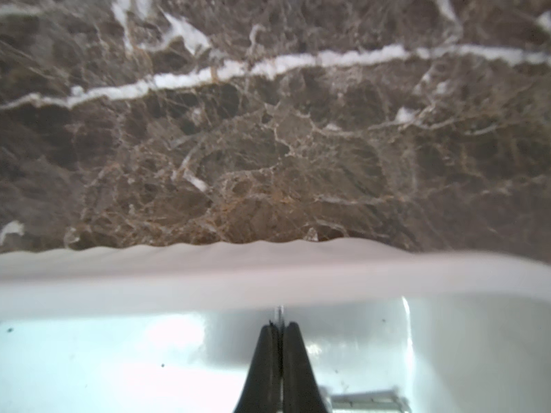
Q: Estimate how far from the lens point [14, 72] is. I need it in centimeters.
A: about 9.4 centimeters
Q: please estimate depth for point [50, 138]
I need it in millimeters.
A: about 96 millimeters
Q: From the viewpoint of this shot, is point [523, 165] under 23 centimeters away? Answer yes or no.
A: yes
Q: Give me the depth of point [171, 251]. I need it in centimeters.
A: about 10.1 centimeters
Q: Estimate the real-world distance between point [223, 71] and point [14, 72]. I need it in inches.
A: about 3.3 inches
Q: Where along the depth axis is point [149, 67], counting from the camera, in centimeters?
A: about 9.6 centimeters
